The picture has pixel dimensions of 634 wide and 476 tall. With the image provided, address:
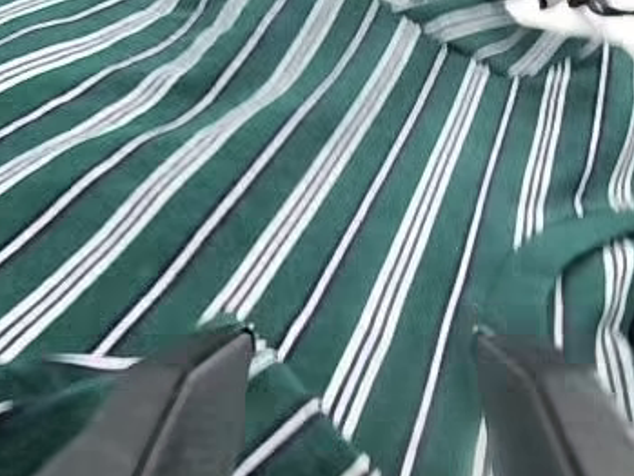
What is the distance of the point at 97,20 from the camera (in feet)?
0.923

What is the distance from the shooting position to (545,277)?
7.08 inches

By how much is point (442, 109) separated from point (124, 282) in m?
0.169

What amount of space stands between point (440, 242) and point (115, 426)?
0.477 ft

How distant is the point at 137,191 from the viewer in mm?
185

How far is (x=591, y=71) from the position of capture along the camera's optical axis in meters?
0.267

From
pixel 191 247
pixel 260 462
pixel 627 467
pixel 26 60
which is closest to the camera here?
pixel 627 467

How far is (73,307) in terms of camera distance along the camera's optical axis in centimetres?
15.0

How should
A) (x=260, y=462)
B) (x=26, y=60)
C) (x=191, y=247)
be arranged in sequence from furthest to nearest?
(x=26, y=60) → (x=191, y=247) → (x=260, y=462)

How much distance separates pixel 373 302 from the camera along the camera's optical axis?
0.556ft

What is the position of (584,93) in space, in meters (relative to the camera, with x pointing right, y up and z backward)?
(0.127, 0.068, -0.262)

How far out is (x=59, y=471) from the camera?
0.061 m

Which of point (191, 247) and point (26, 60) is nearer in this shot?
point (191, 247)

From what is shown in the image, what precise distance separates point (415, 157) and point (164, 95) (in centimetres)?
10.7

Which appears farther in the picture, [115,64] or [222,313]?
[115,64]

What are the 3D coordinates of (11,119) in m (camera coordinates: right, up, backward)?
(-0.109, 0.042, -0.209)

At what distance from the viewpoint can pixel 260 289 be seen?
0.542 feet

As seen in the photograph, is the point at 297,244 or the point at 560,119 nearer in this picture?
the point at 297,244

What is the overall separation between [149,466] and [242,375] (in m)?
0.034

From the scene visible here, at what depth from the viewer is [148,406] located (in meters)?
0.070

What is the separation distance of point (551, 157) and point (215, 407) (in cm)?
20.8

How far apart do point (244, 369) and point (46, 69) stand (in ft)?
0.641

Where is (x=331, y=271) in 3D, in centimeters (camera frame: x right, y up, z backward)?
(0.5, -1.1, -17.6)
